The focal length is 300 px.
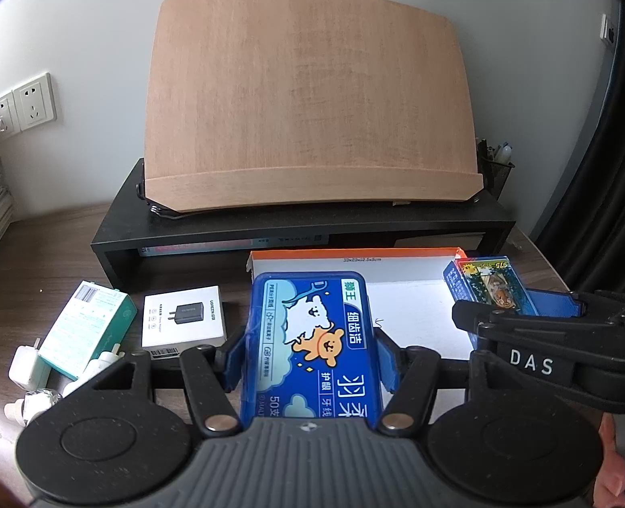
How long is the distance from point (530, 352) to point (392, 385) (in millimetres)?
57

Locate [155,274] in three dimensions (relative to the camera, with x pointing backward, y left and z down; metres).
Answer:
(-0.314, 0.182, 0.023)

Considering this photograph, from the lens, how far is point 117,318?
0.774 feet

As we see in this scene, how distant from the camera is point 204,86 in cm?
26.0

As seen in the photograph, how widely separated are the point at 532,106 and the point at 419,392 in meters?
0.663

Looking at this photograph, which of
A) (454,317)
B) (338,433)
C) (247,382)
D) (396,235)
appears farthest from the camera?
(396,235)

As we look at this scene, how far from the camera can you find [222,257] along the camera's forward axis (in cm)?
34.2

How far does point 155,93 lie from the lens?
250 millimetres

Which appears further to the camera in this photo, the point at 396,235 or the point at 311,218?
the point at 396,235

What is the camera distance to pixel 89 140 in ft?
1.149

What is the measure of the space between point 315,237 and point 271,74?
181mm

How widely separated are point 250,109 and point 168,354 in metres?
0.247

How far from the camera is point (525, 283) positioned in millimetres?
350

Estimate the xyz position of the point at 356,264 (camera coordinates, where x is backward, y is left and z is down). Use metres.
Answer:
(-0.304, -0.044, 0.011)

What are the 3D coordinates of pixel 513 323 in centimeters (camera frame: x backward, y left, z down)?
(-10.4, -8.6, 2.9)

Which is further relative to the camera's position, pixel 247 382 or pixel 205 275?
pixel 205 275

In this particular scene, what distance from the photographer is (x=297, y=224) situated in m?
0.274

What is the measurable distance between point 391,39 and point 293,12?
0.122 meters

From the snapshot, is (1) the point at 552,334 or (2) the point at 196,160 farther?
(2) the point at 196,160

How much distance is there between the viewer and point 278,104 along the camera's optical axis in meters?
0.279

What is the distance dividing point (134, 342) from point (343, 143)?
0.292m

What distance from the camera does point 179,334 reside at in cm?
23.4

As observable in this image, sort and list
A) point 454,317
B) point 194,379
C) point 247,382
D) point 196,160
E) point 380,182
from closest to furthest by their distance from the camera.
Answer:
point 194,379 < point 247,382 < point 454,317 < point 196,160 < point 380,182
